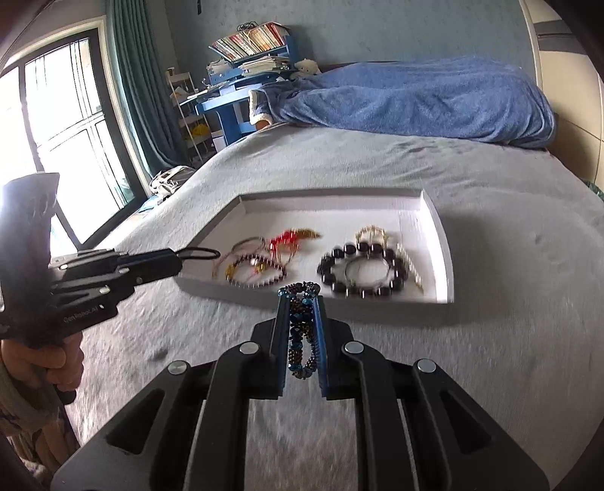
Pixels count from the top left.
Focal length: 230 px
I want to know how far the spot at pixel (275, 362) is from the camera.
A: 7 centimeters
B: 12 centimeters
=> A
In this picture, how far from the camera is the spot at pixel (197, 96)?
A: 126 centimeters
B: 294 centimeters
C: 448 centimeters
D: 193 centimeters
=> A
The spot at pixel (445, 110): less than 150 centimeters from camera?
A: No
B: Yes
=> B
